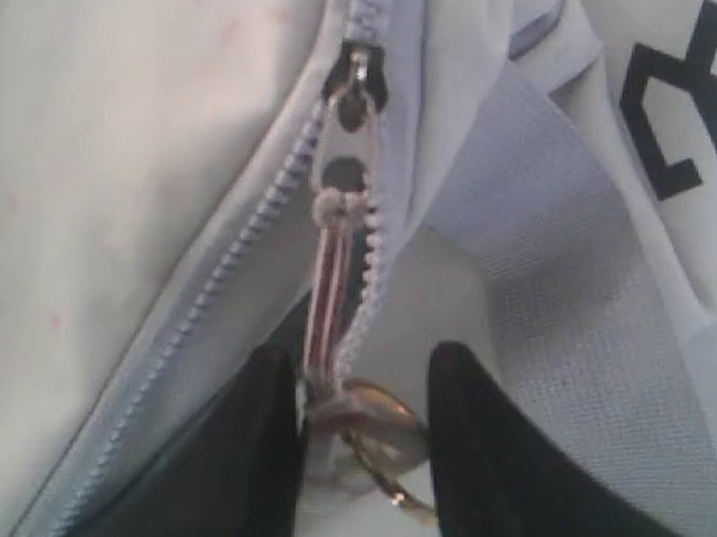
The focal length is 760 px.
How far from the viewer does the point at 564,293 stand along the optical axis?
0.162m

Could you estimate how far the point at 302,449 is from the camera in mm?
120

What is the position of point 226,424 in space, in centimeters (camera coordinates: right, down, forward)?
(-1.6, 1.9, 9.5)

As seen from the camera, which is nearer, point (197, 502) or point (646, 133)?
point (197, 502)

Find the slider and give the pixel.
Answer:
[356,76]

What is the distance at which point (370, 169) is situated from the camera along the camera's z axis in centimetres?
10.2

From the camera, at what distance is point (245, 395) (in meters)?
0.102

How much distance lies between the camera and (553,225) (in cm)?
15.9

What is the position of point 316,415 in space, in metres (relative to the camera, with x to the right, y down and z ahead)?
(-0.006, 0.022, 0.114)

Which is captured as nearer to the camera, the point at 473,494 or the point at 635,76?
the point at 473,494

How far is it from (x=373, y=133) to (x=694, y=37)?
0.096m

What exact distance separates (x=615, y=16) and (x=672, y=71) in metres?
0.017

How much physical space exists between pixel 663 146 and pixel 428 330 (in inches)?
2.50

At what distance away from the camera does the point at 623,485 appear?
6.18 inches

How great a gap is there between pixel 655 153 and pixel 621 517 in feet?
0.352

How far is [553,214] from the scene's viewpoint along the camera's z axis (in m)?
0.157

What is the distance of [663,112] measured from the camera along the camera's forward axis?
162mm

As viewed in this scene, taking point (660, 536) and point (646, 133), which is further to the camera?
point (646, 133)
